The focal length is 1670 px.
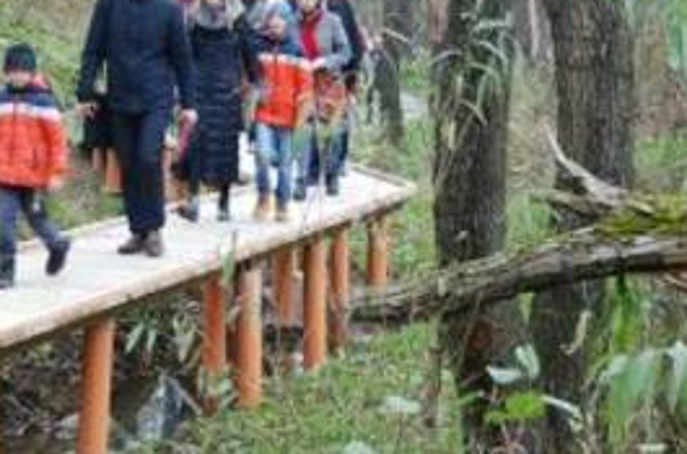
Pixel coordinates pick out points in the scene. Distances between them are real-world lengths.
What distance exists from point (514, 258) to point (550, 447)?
227cm

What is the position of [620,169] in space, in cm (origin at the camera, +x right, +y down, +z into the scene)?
(110, -23, 688)

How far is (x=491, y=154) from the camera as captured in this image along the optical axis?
695 cm

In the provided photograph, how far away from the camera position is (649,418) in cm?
559

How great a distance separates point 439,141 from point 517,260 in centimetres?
191

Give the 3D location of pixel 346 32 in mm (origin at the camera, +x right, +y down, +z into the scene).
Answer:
(22, -1557, 13441)

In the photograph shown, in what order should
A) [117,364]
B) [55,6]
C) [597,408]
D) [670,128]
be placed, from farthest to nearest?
[55,6], [117,364], [670,128], [597,408]

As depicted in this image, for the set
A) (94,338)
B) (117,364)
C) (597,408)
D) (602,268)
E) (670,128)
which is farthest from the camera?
(117,364)

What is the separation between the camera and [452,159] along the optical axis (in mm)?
6882

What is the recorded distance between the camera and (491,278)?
485 cm

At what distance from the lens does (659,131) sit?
771cm

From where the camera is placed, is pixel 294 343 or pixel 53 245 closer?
pixel 53 245

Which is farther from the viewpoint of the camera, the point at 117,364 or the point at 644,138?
the point at 117,364

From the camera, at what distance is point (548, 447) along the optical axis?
693cm

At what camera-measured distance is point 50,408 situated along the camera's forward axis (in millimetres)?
12467

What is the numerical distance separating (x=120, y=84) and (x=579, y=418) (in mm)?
5446

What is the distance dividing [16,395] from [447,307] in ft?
26.2

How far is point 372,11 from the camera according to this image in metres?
40.0

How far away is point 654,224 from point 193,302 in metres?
10.1

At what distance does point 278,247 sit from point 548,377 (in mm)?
5986

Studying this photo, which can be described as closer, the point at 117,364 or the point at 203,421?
the point at 203,421

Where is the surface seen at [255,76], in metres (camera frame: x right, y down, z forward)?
(-0.68, -1.17, 13.02)

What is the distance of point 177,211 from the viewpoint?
13830mm
